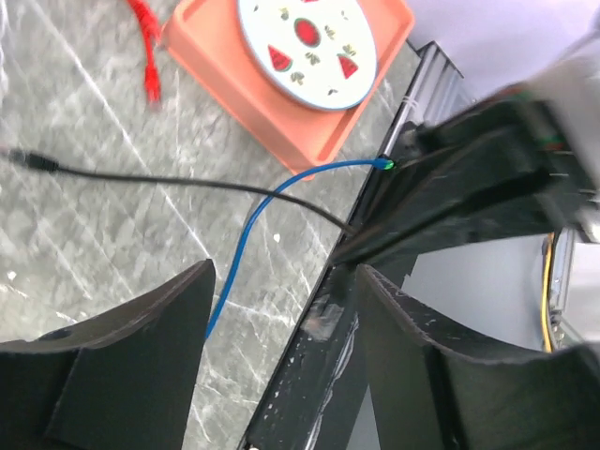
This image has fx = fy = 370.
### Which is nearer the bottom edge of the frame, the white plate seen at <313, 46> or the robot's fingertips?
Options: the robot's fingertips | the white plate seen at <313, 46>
the robot's fingertips

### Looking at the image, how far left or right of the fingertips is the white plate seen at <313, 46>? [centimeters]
Right by 1.9 centimetres

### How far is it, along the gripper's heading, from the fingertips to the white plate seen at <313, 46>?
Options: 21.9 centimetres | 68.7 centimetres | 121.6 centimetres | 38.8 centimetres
38.8 centimetres

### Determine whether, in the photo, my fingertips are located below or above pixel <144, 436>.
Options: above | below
above

